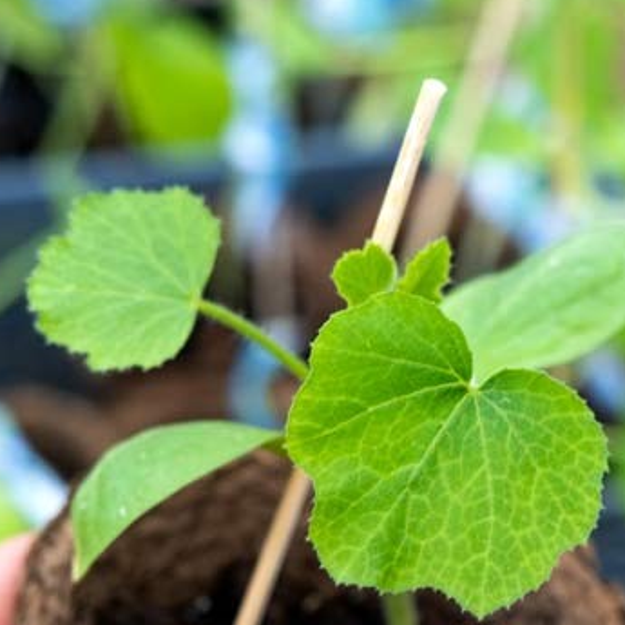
Question: please estimate depth for the wooden stick @ 298,482
Answer: about 34.5 cm

Question: Tell which is farther away: the spot at 462,531 or the spot at 49,589.
Answer: the spot at 49,589

Question: what is distance of the young squash plant @ 370,401 to the camera
Answer: about 30.3 cm

Question: what depth is the spot at 363,551 at
Answer: about 30.8 cm

Question: Does the spot at 484,488 lie beyond 60 cm of the camera?
Answer: no

